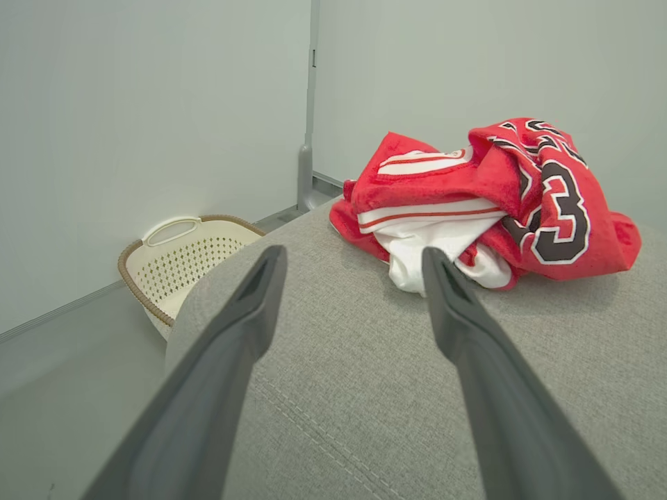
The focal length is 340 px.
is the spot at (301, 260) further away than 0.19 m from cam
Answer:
yes
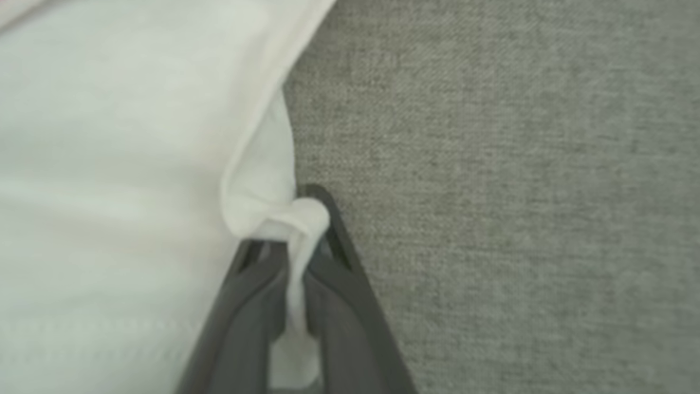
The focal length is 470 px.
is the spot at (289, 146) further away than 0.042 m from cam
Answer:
yes
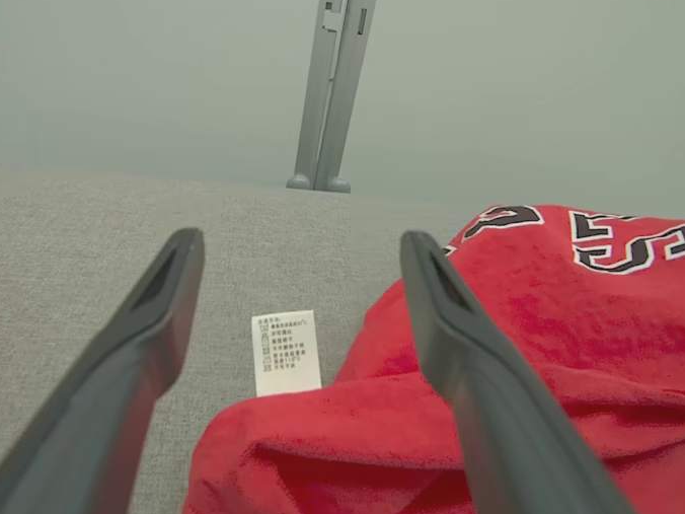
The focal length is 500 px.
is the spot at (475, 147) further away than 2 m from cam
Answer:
no
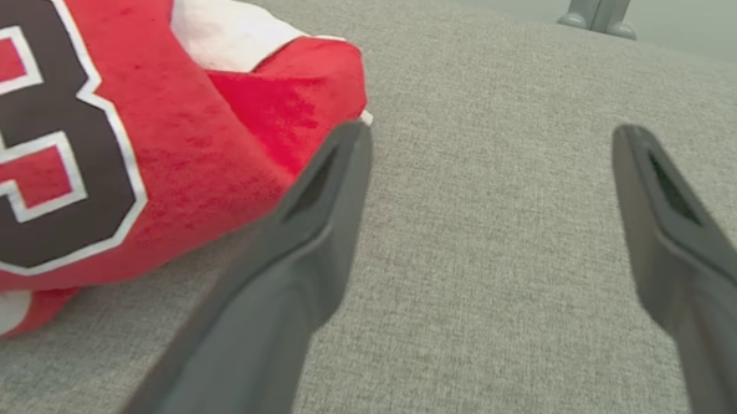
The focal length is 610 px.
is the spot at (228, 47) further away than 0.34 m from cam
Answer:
no
